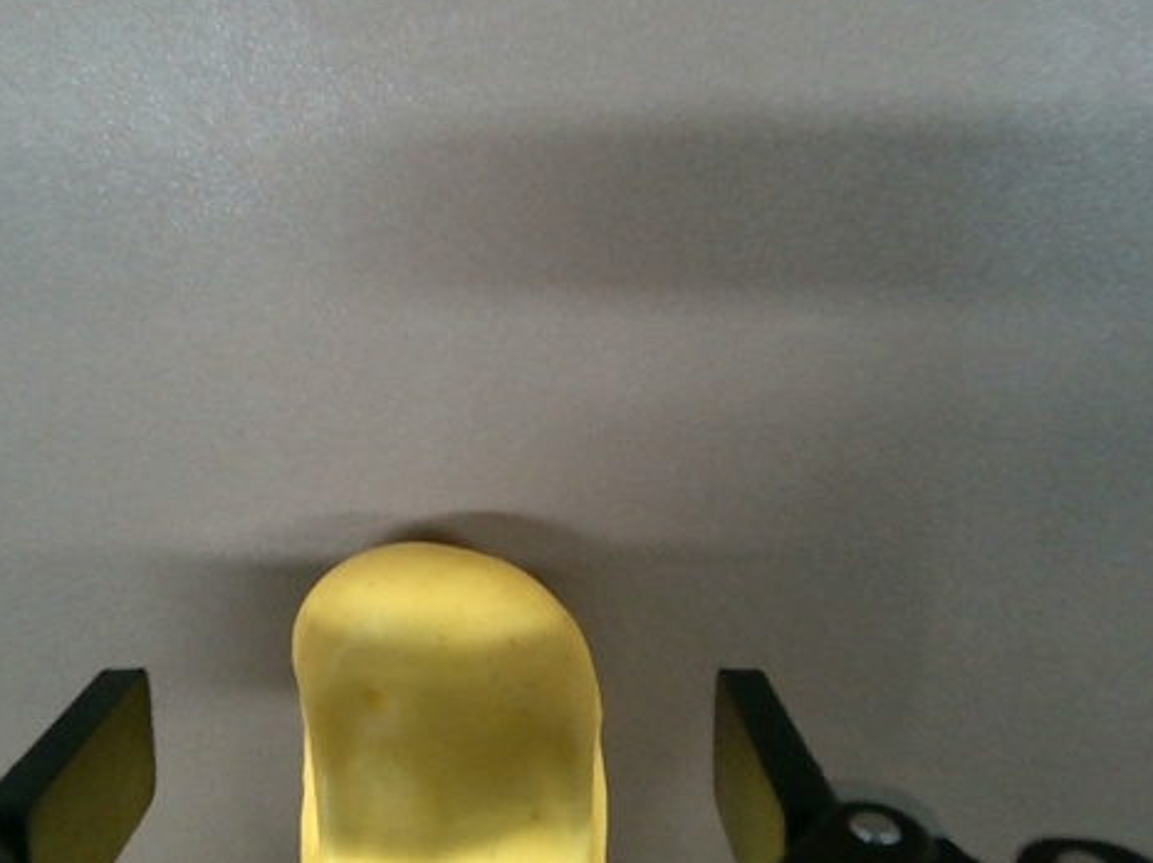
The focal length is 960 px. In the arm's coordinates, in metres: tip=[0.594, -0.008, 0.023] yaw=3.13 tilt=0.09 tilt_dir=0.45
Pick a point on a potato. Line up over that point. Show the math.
Potato: pixel (451, 757)
Going straight down, the gripper lands at: (434, 733)
Offset right in the image ~ 0.005 m
Offset up in the image ~ 0.003 m
Image right, in the arm's axes = (cos(yaw), sin(yaw)) = (cos(3.13), sin(3.13)) = (-1.000, 0.012)
Image up, in the arm's axes = (-sin(yaw), cos(yaw)) = (-0.012, -1.000)
Move = offset right * image right + offset up * image up = 0.005 * (-1.000, 0.012) + 0.003 * (-0.012, -1.000) = (-0.005, -0.003) m
Goal = tip + move = (0.594, -0.008) + (-0.005, -0.003) = (0.589, -0.011) m
Distance to move = sqrt((-0.005)**2 + (-0.003)**2) = 0.006 m
Lined up to begin with (within 0.02 m)? 0.006 < 0.02, so yes
